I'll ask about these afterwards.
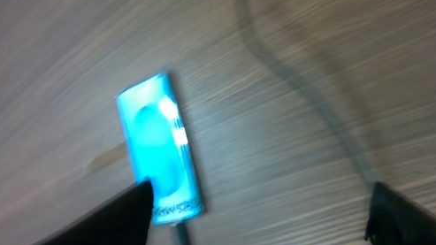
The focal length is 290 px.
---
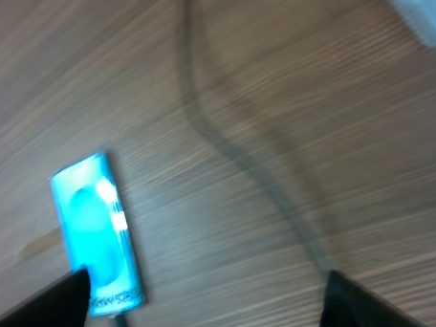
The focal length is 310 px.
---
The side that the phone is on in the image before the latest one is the left.
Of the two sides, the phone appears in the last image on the left.
